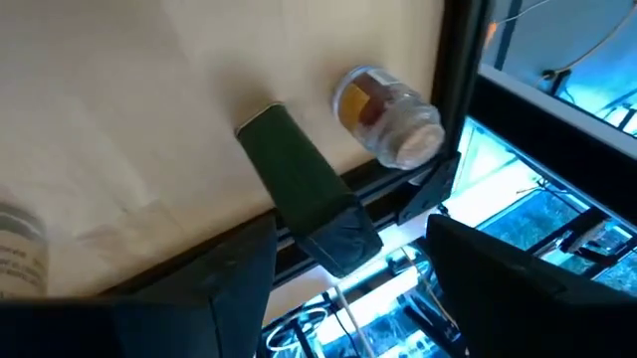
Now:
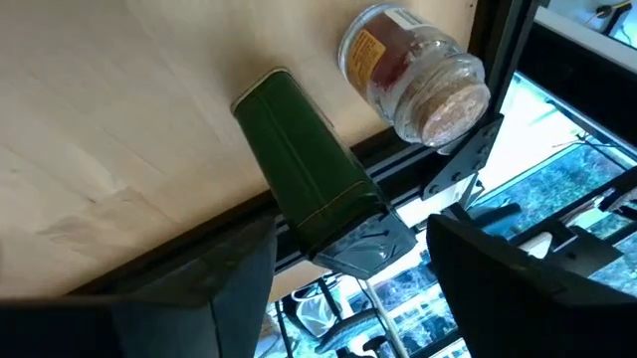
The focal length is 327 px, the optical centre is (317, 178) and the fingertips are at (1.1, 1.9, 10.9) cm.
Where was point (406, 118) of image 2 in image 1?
[384, 148]
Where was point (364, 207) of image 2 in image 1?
[344, 201]
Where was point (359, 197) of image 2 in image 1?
[341, 194]
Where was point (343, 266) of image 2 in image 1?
[326, 257]
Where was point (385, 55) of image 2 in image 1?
[369, 102]
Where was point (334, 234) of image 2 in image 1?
[321, 221]
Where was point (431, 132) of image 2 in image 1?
[403, 158]
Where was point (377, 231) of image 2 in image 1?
[353, 225]
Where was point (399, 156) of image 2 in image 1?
[378, 184]
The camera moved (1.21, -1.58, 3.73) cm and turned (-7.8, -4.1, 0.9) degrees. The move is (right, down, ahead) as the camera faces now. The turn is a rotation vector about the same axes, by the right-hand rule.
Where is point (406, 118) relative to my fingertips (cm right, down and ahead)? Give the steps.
Match in image 1: (384, 148)
Lens distortion: small
With the camera's turn undone = (384, 148) rotated by (7.8, 4.1, -0.9) degrees = (410, 100)
Shift in y = 100 - 118 = -18 px
Pixels from centre = 100 - 178 = -78 px
Depth = (focal length × move down - pixels from centre × move ahead) / shift = (327 × (-1.58) - (-78) × 3.73) / (-18) = (-516.66 - (-290.94)) / (-18) = -225.72 / (-18) = 12.5 cm
Right of the camera = (x - centre x) × depth / focal length = (406 - 317) × 12.5 / 327 = 3.4 cm
Down from the camera = (y - centre y) × depth / focal length = (118 - 178) × 12.5 / 327 = -2.3 cm
Offset = (right, down, depth) - fingertips = (3.4, -2.3, 12.5) - (1.1, 1.9, 10.9) = (2.3, -4.2, 1.6) cm
Would the fingertips close on that exact spot? no
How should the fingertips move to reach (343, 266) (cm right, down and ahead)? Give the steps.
Match in image 1: (326, 257)
Lens distortion: small
With the camera's turn undone = (326, 257) rotated by (7.8, 4.1, -0.9) degrees = (350, 211)
Shift in y = 211 - 266 = -55 px
Pixels from centre = 211 - 178 = 33 px
Depth = (focal length × move down - pixels from centre × move ahead) / shift = (327 × (-1.58) - 33 × 3.73) / (-55) = (-516.66 - 123.09) / (-55) = -639.75 / (-55) = 11.6 cm
Right of the camera = (x - centre x) × depth / focal length = (343 - 317) × 11.6 / 327 = 0.9 cm
Down from the camera = (y - centre y) × depth / focal length = (266 - 178) × 11.6 / 327 = 3.1 cm
Offset = (right, down, depth) - fingertips = (0.9, 3.1, 11.6) - (1.1, 1.9, 10.9) = (-0.2, 1.2, 0.7) cm
Would the fingertips close on that exact spot? maybe
